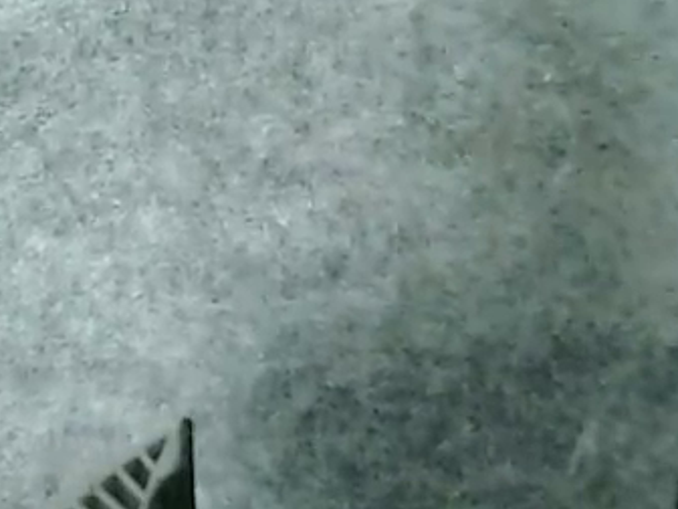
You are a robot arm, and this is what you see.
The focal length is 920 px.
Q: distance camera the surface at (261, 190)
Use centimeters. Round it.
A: 14 cm
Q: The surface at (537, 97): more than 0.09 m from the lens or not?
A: yes
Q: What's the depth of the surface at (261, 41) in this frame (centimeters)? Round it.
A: 14 cm
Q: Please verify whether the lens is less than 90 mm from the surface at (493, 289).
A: no
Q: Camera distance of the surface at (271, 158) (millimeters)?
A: 138 mm
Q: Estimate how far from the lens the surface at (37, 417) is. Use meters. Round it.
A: 0.14 m
